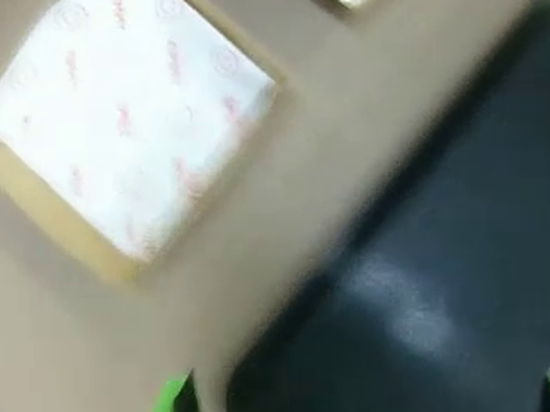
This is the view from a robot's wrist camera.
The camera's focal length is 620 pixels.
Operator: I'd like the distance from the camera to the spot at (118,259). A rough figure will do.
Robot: Close to 35 centimetres.
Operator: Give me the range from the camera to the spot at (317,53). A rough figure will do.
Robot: The spot at (317,53) sits about 35 centimetres away.
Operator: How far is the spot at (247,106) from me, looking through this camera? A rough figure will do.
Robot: The depth is 35 centimetres.
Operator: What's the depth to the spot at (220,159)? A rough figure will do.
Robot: That's 35 centimetres.
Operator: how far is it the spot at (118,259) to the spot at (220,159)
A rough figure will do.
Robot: My estimate is 8 centimetres.
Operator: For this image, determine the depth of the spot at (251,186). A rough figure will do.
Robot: The camera is 35 centimetres from the spot at (251,186).
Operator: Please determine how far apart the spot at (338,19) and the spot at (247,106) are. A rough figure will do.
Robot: roughly 7 centimetres
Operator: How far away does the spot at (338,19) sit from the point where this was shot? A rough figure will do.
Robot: Estimated at 35 centimetres.
